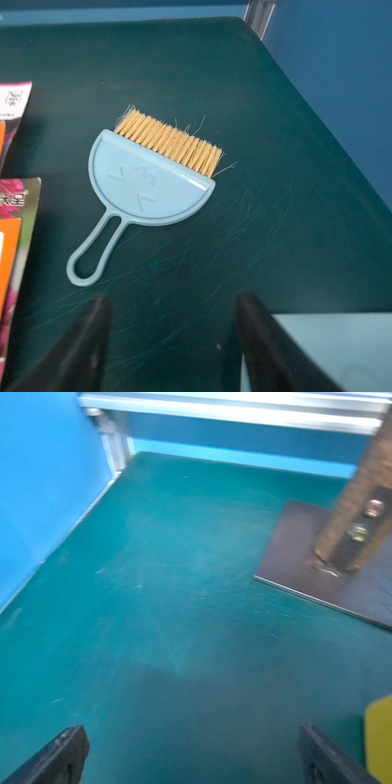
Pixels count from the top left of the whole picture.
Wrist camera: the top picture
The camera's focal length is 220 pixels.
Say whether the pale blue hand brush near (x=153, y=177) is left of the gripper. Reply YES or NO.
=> YES
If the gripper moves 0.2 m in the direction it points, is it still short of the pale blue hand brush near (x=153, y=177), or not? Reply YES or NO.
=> NO
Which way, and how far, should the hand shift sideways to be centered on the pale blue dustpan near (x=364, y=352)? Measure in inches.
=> Right by 5 in
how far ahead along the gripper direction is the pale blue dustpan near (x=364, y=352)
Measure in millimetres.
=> Approx. 28 mm
